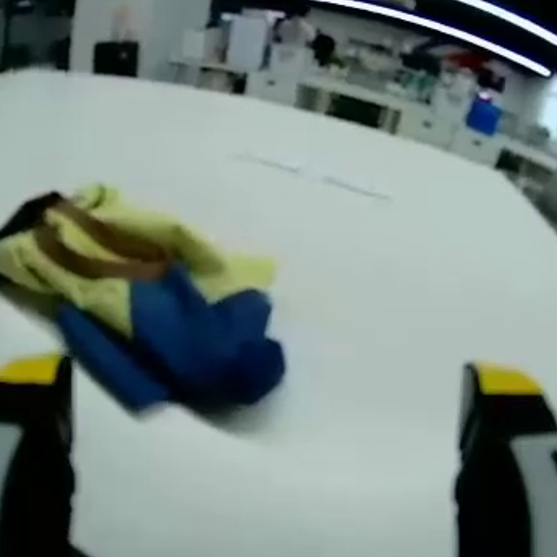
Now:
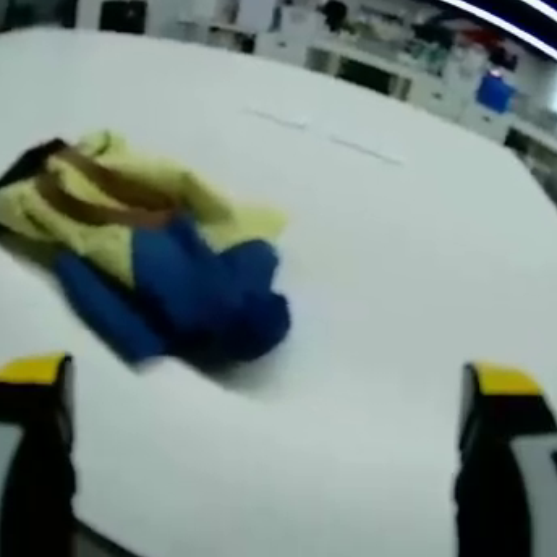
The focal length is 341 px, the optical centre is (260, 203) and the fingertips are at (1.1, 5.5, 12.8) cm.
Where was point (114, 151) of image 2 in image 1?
[108, 204]
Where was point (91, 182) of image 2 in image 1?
[88, 235]
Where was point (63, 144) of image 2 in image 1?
[60, 198]
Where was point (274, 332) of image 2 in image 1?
[269, 378]
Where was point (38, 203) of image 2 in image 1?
[37, 256]
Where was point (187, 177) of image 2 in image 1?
[178, 229]
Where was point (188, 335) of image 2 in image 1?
[187, 384]
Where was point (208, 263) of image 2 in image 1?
[202, 314]
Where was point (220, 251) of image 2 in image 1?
[214, 302]
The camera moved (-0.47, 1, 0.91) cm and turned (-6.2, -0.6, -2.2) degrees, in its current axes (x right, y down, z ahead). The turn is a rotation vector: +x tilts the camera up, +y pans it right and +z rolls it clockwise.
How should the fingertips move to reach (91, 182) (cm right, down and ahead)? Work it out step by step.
In image 1: (88, 235)
Lens distortion: too large to triangulate
Depth ≈ 24.0 cm
Right of the camera ≈ -13.1 cm
Down from the camera ≈ -1.6 cm
From the fingertips = (right, down, depth) − fingertips = (-13.1, -1.6, 24.0) − (1.1, 5.5, 12.8) = (-14.2, -7.1, 11.2) cm
Between the fingers? no
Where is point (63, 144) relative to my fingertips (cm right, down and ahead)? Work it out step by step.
In image 1: (60, 198)
Lens distortion: too large to triangulate
Depth ≈ 26.5 cm
Right of the camera ≈ -17.6 cm
Down from the camera ≈ -5.2 cm
From the fingertips = (right, down, depth) − fingertips = (-17.6, -5.2, 26.5) − (1.1, 5.5, 12.8) = (-18.7, -10.7, 13.7) cm
Between the fingers? no
